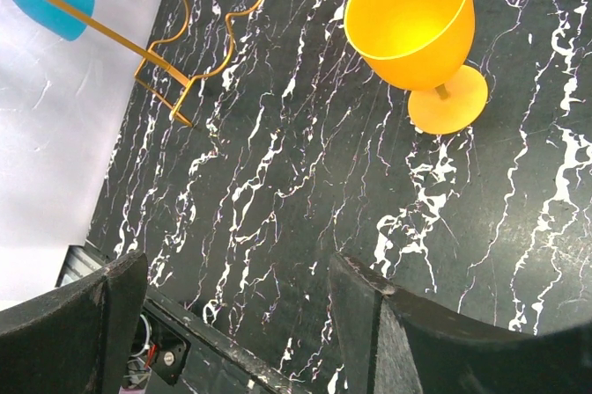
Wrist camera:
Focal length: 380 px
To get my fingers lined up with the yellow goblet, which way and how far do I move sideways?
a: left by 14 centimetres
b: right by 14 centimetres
b

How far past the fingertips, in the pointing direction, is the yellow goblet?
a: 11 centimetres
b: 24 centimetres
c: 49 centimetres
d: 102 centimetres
b

